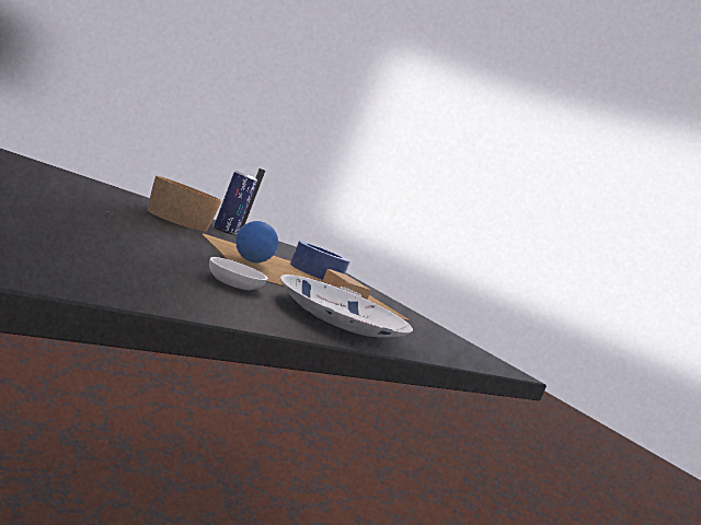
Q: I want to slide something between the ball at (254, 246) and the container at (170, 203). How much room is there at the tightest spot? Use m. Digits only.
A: 0.148
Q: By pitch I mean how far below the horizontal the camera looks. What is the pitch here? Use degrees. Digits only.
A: 4
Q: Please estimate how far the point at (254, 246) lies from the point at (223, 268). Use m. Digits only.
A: 0.184
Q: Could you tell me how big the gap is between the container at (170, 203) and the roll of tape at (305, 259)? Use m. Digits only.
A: 0.168
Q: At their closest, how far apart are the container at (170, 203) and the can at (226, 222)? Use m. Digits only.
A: 0.047
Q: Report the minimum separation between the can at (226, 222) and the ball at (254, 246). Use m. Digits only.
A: 0.248
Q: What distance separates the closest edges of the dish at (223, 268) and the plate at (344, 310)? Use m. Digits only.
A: 0.016
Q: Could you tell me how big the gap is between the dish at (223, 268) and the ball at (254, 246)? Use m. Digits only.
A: 0.116
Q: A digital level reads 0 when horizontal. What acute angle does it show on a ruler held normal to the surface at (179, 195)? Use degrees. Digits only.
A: 4
